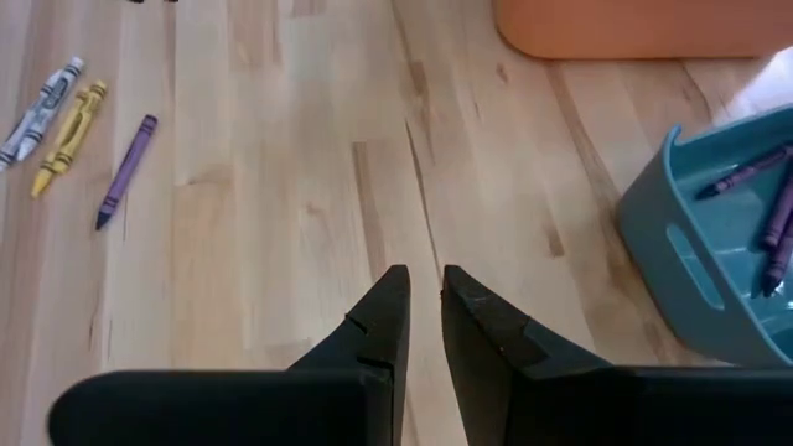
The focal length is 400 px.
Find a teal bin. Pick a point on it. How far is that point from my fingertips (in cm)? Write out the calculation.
Where the fingertips would meet: at (433, 289), depth ≈ 10.9 cm
Teal bin: at (692, 237), depth ≈ 19.7 cm
Ahead = object depth - fingertip depth = 19.7 - 10.9 = 8.8 cm
Right of the fingertips ≈ 13.7 cm
Down from the fingertips ≈ -1.0 cm
Straight-line distance = sqrt(ahead^2 + right^2 + down^2) = sqrt(8.8^2 + 13.7^2 + (-1.0)^2) = 16.3 cm
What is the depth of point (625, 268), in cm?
26.7
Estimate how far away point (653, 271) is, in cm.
24.2
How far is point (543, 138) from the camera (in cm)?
29.9
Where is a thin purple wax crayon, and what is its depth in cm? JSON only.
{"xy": [783, 206], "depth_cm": 27.2}
